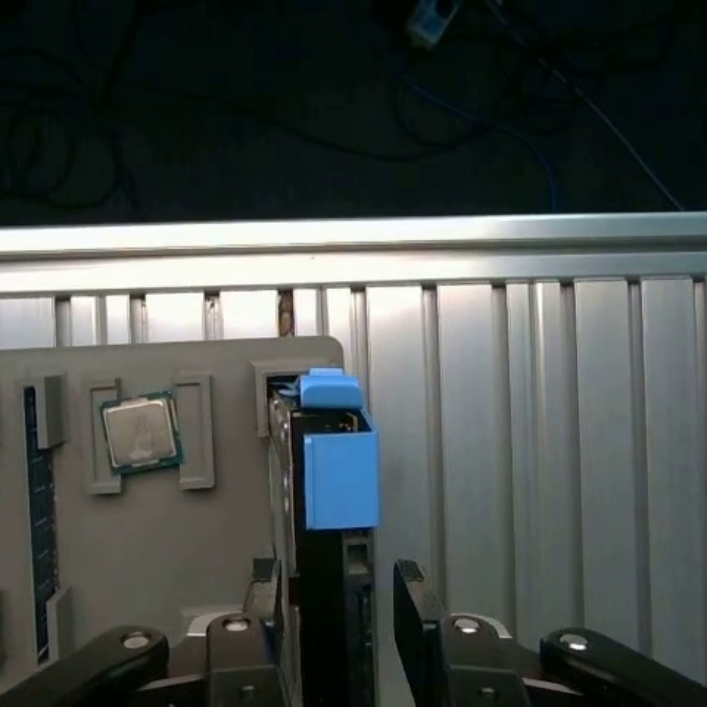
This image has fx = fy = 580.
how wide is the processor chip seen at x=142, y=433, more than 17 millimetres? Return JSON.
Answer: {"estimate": true}
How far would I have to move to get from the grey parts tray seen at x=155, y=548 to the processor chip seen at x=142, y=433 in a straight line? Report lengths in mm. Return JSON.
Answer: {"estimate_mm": 64}
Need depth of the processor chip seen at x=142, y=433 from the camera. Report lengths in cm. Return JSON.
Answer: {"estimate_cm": 29.5}
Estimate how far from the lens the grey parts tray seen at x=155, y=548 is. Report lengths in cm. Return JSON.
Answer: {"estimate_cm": 30.8}
